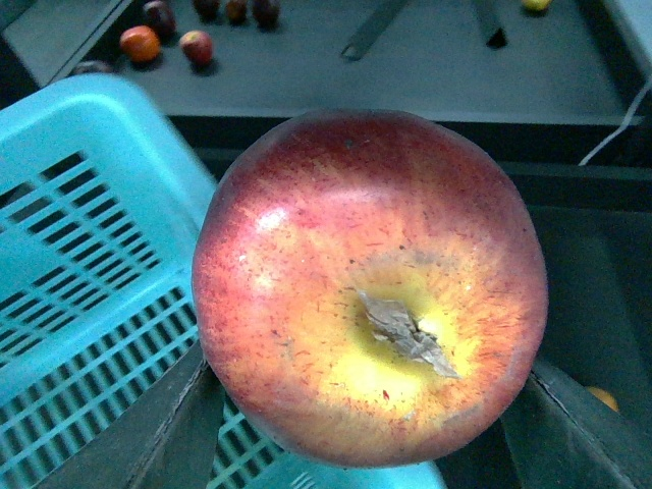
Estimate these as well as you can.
measured depth of point column 111, row 234: 28.8 cm
measured depth of point column 439, row 128: 7.3 cm
measured depth of point column 342, row 361: 6.5 cm
measured depth of point column 303, row 254: 6.3 cm
measured depth of point column 279, row 204: 6.4 cm
measured depth of point column 70, row 340: 31.7 cm
